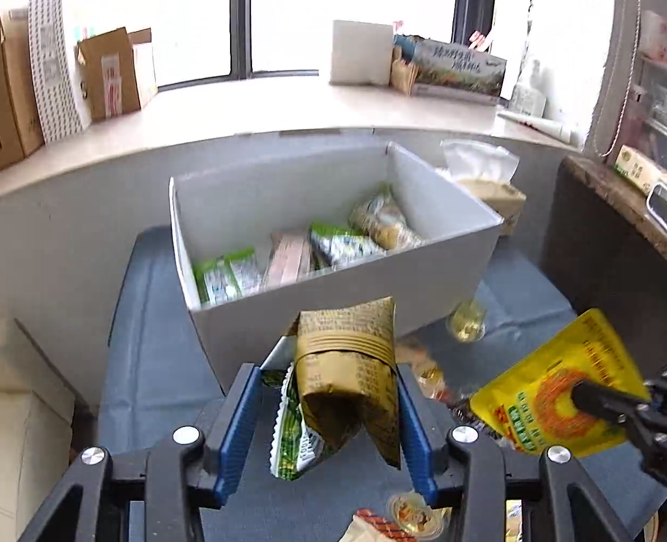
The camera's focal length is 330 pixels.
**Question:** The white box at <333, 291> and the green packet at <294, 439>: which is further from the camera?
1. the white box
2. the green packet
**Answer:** 1

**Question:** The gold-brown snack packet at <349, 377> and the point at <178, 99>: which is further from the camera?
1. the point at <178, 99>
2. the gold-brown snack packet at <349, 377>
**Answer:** 1

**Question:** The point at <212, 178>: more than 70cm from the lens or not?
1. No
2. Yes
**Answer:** 1

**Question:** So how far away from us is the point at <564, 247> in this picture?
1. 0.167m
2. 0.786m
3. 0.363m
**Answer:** 2

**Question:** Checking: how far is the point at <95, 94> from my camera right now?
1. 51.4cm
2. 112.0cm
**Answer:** 1

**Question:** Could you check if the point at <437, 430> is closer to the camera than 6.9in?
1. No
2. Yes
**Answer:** 2

